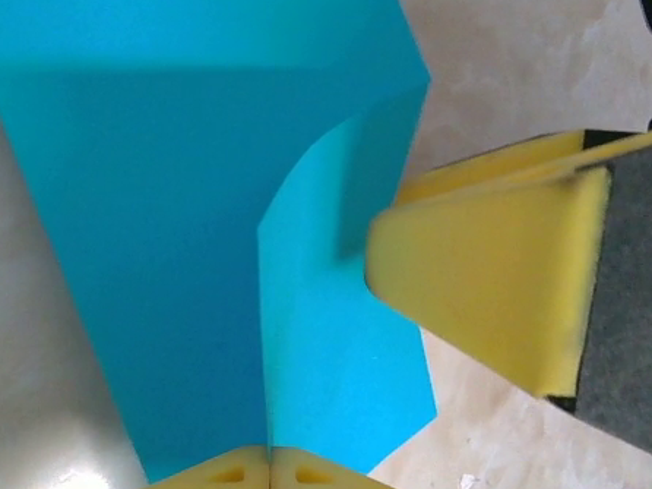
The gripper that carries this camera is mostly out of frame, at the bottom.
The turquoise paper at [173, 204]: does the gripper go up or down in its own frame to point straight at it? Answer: Up
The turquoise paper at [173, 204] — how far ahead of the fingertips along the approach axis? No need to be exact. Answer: 4cm
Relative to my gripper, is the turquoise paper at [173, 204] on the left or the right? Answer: Left
